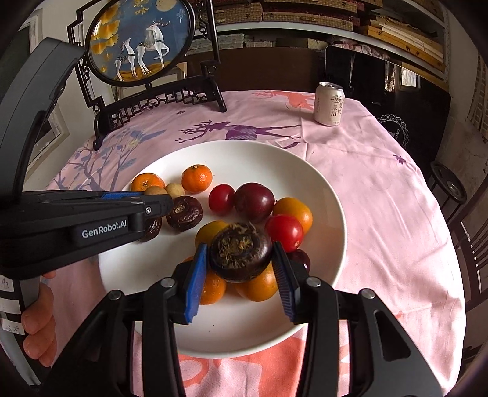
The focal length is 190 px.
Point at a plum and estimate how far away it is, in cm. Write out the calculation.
Position in the image: (255, 202)
Edge pixels: (235, 192), (271, 211)
Span in pixels = √((271 − 235)² + (211 − 192)²) = 41 px
True span ≈ 4.0 cm
Depth = focal length × true span ÷ span in pixels = 190 × 4.0 ÷ 41 = 18.5 cm
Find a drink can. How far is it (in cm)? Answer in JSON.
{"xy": [330, 103], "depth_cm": 31.6}
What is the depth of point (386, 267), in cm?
14.2
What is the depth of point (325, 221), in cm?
16.8
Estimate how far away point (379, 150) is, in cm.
27.1
